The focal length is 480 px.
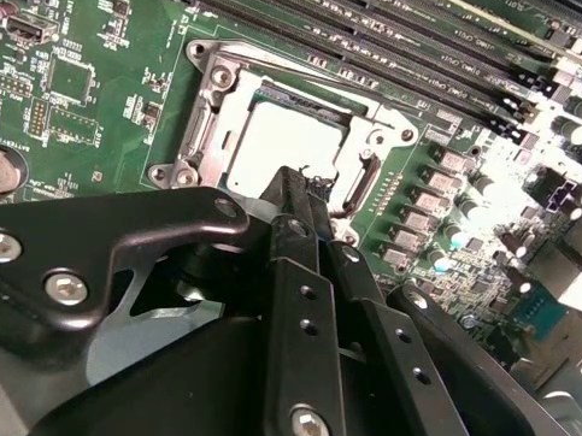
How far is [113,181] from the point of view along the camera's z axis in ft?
0.684

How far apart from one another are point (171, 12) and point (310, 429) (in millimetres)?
164

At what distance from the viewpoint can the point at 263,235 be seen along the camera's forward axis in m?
0.122

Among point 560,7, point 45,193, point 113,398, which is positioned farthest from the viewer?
point 45,193

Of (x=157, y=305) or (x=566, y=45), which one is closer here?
(x=157, y=305)

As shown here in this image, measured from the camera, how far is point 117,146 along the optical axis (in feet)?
0.661

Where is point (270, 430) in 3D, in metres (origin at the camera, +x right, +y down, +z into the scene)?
(-0.003, 0.028, 0.062)

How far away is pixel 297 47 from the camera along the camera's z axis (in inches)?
7.34

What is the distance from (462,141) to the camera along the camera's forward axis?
21.1 cm

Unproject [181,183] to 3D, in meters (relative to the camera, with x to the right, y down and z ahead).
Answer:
(-0.047, -0.015, 0.203)

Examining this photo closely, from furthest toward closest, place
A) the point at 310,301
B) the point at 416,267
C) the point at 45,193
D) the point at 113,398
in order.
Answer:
the point at 416,267, the point at 45,193, the point at 310,301, the point at 113,398

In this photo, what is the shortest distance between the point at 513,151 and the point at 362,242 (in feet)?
0.254

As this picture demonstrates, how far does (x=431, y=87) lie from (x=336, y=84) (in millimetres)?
44

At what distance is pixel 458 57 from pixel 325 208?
0.089 m

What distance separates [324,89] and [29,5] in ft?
0.384

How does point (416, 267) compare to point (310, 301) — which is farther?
point (416, 267)

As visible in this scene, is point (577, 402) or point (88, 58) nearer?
point (88, 58)

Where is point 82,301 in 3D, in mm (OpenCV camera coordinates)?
(-31, 12, 68)

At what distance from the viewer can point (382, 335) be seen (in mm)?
93

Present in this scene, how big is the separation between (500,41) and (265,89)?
92mm

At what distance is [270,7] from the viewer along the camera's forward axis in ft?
0.583

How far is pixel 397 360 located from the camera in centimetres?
8.7

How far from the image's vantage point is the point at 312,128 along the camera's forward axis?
0.195m
